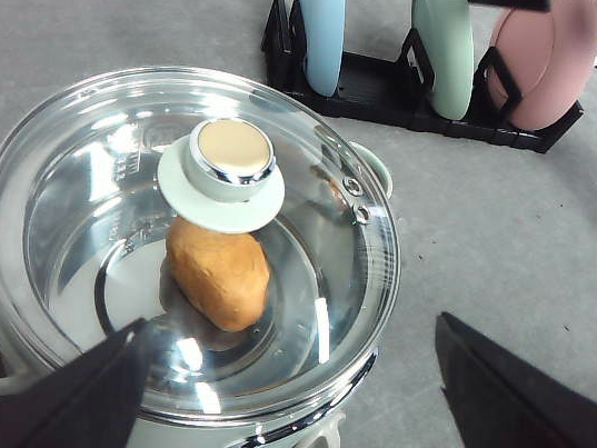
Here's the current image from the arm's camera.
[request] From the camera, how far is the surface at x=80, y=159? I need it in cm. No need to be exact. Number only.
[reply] 33
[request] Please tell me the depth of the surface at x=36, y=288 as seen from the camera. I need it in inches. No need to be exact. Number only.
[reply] 10
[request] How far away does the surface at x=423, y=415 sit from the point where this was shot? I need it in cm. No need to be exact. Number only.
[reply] 42
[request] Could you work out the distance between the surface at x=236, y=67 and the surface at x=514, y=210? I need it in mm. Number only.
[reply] 386
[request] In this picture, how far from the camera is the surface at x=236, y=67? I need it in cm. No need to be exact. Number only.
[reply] 63
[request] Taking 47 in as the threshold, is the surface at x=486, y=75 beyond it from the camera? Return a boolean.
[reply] False
